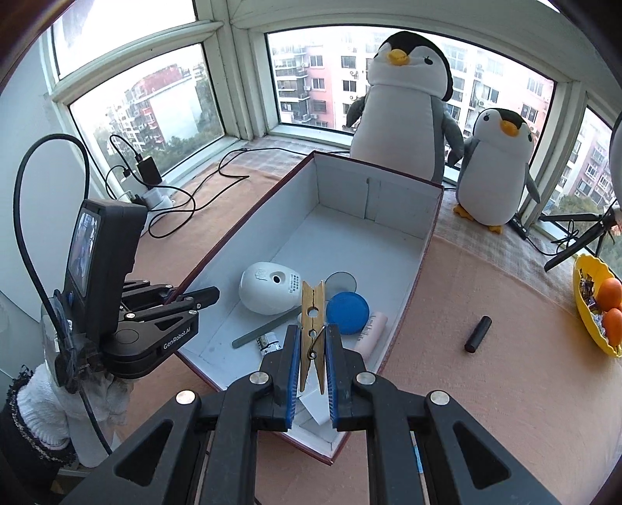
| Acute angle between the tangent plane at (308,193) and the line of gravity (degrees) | 1 degree |
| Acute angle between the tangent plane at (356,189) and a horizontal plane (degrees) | 89 degrees |
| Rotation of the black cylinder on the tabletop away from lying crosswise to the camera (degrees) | 40 degrees |
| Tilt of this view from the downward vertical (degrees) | 39 degrees |
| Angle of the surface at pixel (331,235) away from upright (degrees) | 89 degrees |
